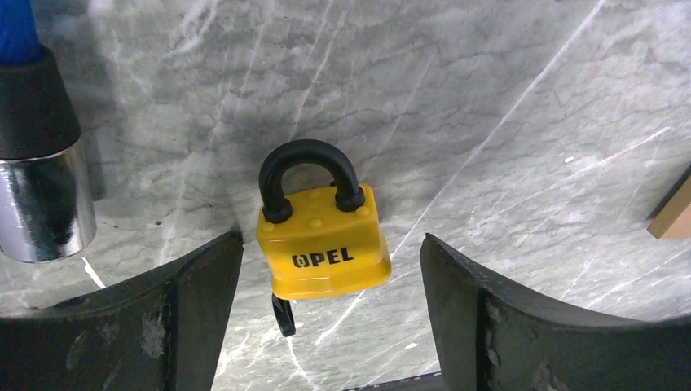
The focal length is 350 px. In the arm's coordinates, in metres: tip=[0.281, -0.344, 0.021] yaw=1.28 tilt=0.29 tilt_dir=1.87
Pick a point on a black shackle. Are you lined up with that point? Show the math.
Black shackle: pixel (301, 151)
Spot straight below the gripper: (330, 238)
Offset right in the image ≈ -0.010 m
Offset up in the image ≈ 0.049 m
Image right, in the arm's axes = (cos(yaw), sin(yaw)) = (cos(1.28), sin(1.28)) = (0.287, 0.958)
Image up, in the arm's axes = (-sin(yaw), cos(yaw)) = (-0.958, 0.287)
Move = offset right · image right + offset up · image up = -0.010 · (0.287, 0.958) + 0.049 · (-0.958, 0.287) = (-0.050, 0.004) m
New position = tip + move = (0.281, -0.344) + (-0.050, 0.004) = (0.231, -0.340) m
Distance to move = √((-0.050)² + 0.004²) = 0.050 m
Lined up (within 0.02 m)? 0.050 ≥ 0.02, so no
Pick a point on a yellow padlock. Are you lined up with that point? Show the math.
Yellow padlock: pixel (323, 242)
Spot straight below the gripper: (330, 238)
Offset right in the image ≈ -0.005 m
Offset up in the image ≈ 0.017 m
Image right, in the arm's axes = (cos(yaw), sin(yaw)) = (cos(1.28), sin(1.28)) = (0.287, 0.958)
Image up, in the arm's axes = (-sin(yaw), cos(yaw)) = (-0.958, 0.287)
Move = offset right · image right + offset up · image up = -0.005 · (0.287, 0.958) + 0.017 · (-0.958, 0.287) = (-0.018, 0.000) m
New position = tip + move = (0.281, -0.344) + (-0.018, 0.000) = (0.263, -0.344) m
Distance to move = √((-0.018)² + 0.000²) = 0.018 m
Lined up (within 0.02 m)? 0.018 < 0.02, so yes
